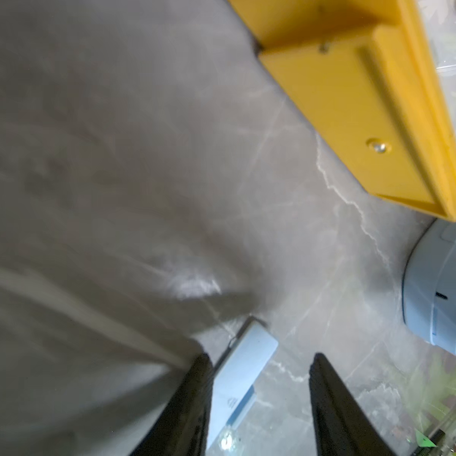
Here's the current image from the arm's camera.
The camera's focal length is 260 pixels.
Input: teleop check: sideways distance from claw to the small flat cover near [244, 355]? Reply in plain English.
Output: It comes to 0.6 cm left.
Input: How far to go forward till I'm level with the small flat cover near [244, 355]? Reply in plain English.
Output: Around 0.9 cm to go.
